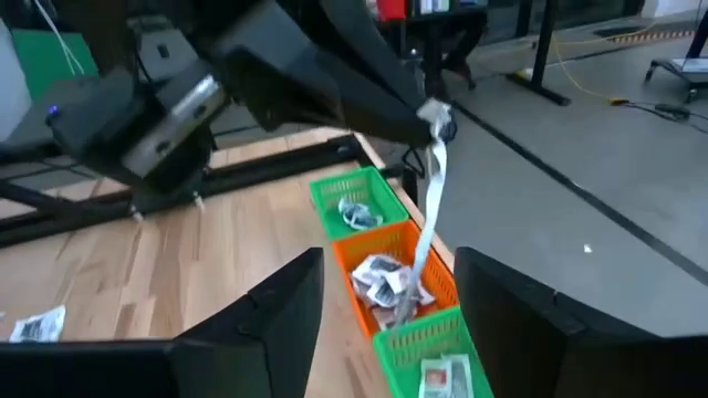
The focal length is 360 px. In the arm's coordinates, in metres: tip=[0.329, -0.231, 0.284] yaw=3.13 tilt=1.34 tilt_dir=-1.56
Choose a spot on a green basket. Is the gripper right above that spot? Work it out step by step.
Green basket: pixel (434, 336)
Going straight down, the gripper lands: below the image
Gap right in the image ≈ 0.041 m
Gap up in the image ≈ 0.147 m
Image right, in the arm's axes = (cos(yaw), sin(yaw)) = (cos(3.13), sin(3.13)) = (-1.000, 0.012)
Image up, in the arm's axes = (-sin(yaw), cos(yaw)) = (-0.012, -1.000)
Move = gap right * image right + gap up * image up = 0.041 * (-1.000, 0.012) + 0.147 * (-0.012, -1.000) = (-0.043, -0.147) m
Goal = tip + move = (0.329, -0.231) + (-0.043, -0.147) = (0.286, -0.378) m
Length of the move = sqrt((-0.043)^2 + (-0.147)^2) = 0.153 m
Lined up (within 0.02 m)? 0.153 >= 0.02, so no
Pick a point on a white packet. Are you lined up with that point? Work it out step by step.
White packet: pixel (436, 368)
Going straight down, the gripper lands: below the image
Gap right in the image ≈ 0.041 m
Gap up in the image ≈ 0.125 m
Image right, in the arm's axes = (cos(yaw), sin(yaw)) = (cos(3.13), sin(3.13)) = (-1.000, 0.012)
Image up, in the arm's axes = (-sin(yaw), cos(yaw)) = (-0.012, -1.000)
Move = gap right * image right + gap up * image up = 0.041 * (-1.000, 0.012) + 0.125 * (-0.012, -1.000) = (-0.043, -0.125) m
Goal = tip + move = (0.329, -0.231) + (-0.043, -0.125) = (0.286, -0.356) m
Length of the move = sqrt((-0.043)^2 + (-0.125)^2) = 0.132 m
Lined up (within 0.02 m)? 0.132 >= 0.02, so no
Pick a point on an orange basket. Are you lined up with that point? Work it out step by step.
Orange basket: pixel (392, 241)
Going straight down, the gripper lands: below the image
Gap right in the image ≈ 0.009 m
Gap up in the image ≈ 0.293 m
Image right, in the arm's axes = (cos(yaw), sin(yaw)) = (cos(3.13), sin(3.13)) = (-1.000, 0.012)
Image up, in the arm's axes = (-sin(yaw), cos(yaw)) = (-0.012, -1.000)
Move = gap right * image right + gap up * image up = 0.009 * (-1.000, 0.012) + 0.293 * (-0.012, -1.000) = (-0.013, -0.293) m
Goal = tip + move = (0.329, -0.231) + (-0.013, -0.293) = (0.316, -0.524) m
Length of the move = sqrt((-0.013)^2 + (-0.293)^2) = 0.293 m
Lined up (within 0.02 m)? 0.293 >= 0.02, so no
